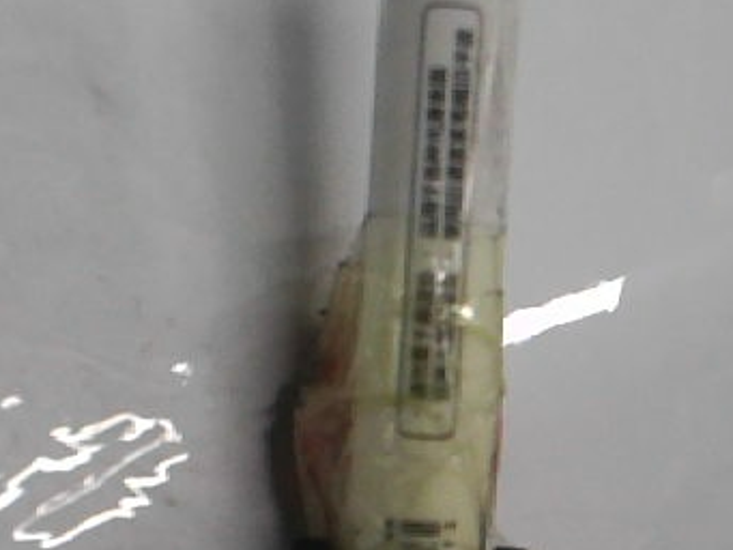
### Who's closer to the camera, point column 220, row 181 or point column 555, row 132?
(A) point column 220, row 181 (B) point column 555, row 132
(A) point column 220, row 181

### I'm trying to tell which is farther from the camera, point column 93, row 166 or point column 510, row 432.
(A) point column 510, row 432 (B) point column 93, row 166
(A) point column 510, row 432

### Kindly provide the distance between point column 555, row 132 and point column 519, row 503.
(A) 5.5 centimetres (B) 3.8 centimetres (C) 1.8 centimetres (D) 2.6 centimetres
(A) 5.5 centimetres

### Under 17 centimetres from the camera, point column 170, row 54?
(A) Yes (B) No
(A) Yes

